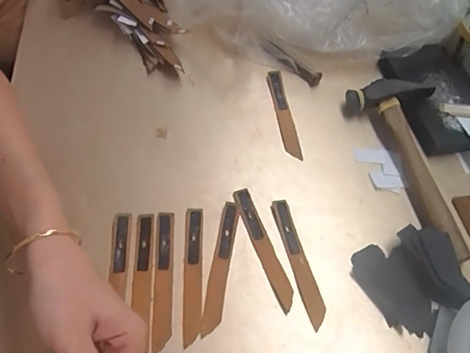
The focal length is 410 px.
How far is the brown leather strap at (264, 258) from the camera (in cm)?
39.3
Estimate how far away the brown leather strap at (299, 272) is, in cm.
39.2
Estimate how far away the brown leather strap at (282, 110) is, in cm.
47.9
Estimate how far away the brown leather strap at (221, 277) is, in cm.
37.9
